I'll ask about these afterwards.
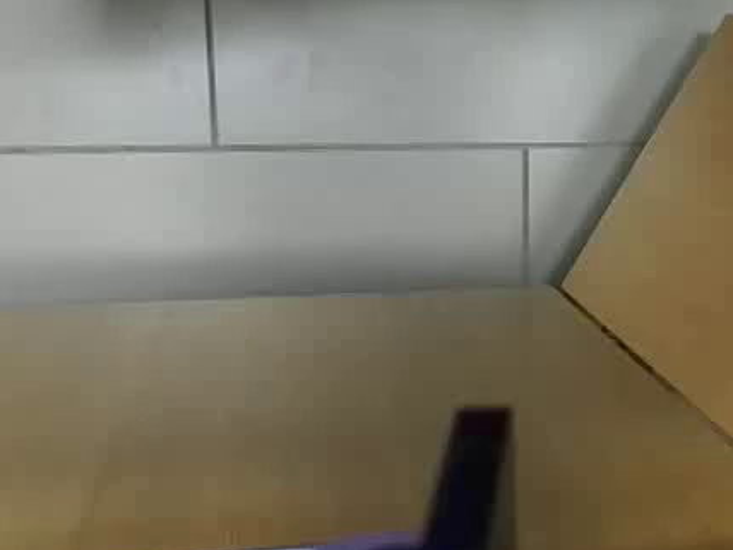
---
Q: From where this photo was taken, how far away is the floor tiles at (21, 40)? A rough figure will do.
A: 1170 mm
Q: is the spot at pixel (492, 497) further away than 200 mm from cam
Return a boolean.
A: false
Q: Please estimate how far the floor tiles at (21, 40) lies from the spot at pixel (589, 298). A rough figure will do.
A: 543 mm
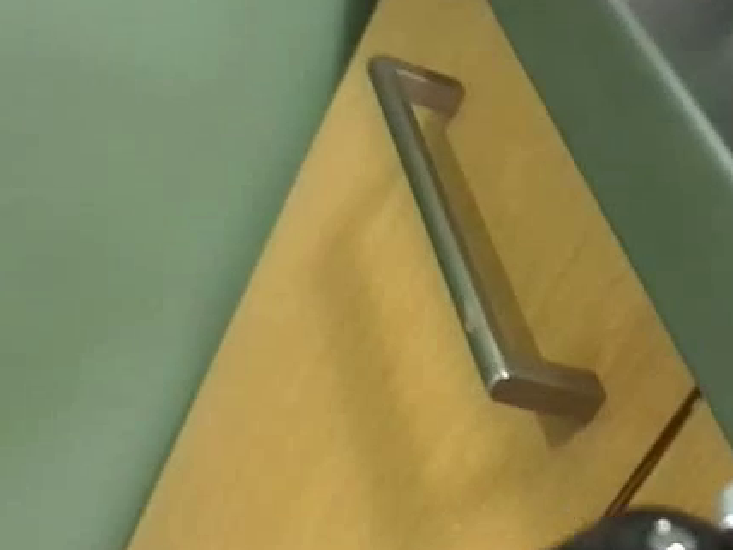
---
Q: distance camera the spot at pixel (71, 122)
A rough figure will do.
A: 588 mm
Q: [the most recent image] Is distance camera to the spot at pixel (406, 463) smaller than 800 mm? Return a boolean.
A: true
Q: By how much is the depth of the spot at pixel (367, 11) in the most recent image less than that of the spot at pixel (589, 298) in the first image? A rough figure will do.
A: 436 mm
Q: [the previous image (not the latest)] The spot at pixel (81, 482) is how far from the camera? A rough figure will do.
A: 693 mm
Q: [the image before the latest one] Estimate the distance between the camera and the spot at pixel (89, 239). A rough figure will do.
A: 1200 mm
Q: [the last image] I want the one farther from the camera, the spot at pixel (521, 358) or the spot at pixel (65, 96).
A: the spot at pixel (65, 96)
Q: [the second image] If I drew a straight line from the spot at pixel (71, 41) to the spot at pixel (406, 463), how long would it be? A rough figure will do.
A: 252 mm
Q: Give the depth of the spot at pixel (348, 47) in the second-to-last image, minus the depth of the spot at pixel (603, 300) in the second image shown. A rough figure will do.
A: 844 mm
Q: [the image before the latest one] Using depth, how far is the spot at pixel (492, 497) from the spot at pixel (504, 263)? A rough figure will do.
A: 1100 mm
